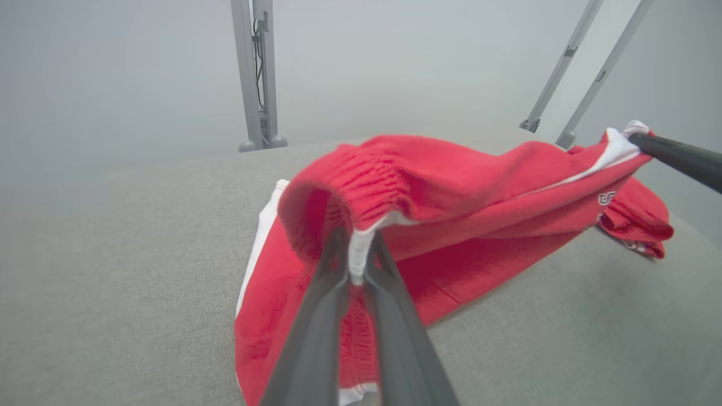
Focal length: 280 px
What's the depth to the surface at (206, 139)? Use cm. 61.9
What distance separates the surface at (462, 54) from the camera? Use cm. 76.1
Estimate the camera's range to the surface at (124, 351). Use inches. 7.1
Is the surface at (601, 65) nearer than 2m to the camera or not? Yes
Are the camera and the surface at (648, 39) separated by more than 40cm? Yes
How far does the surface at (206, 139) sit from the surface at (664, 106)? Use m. 1.233
